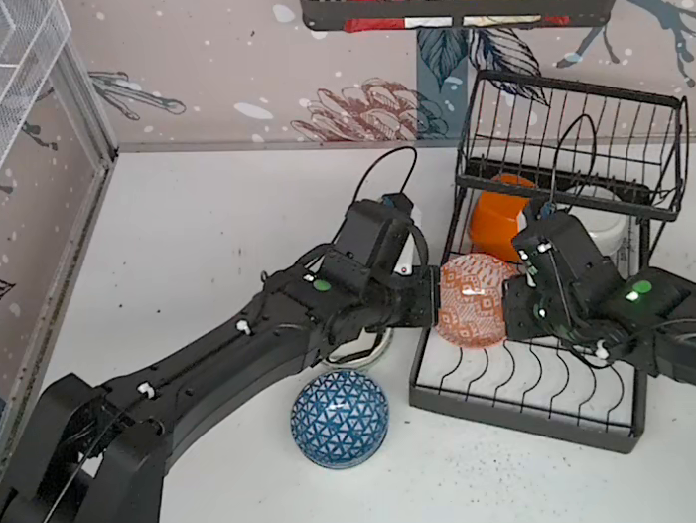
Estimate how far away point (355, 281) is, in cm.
67.2
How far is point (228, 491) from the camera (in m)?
0.862
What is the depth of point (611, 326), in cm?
59.9
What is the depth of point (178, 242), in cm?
112.7
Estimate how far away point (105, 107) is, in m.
1.213
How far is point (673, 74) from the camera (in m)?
1.186
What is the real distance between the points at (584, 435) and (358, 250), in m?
0.418
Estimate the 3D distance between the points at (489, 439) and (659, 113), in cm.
46.9
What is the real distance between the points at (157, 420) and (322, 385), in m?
0.422
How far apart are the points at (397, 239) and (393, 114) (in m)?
0.576
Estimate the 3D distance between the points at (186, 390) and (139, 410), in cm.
3.5
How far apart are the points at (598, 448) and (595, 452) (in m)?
0.007
